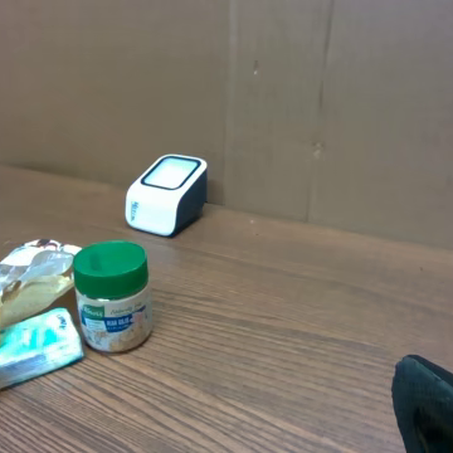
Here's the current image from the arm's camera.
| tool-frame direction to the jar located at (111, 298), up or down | down |
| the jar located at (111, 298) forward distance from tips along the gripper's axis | 217 mm |
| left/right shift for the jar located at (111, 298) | 76 mm left |
